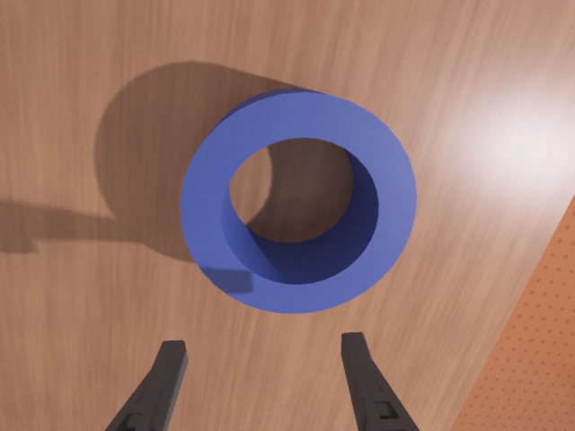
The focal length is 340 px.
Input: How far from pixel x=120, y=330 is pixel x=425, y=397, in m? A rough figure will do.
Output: 0.25m.
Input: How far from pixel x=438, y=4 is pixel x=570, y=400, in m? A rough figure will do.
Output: 1.65m.
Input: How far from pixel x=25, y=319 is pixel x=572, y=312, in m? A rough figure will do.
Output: 1.41m.
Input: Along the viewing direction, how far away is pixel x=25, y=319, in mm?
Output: 229mm.
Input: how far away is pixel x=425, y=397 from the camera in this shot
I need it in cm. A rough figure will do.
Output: 29cm.
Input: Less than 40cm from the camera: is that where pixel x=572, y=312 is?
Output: Nope.
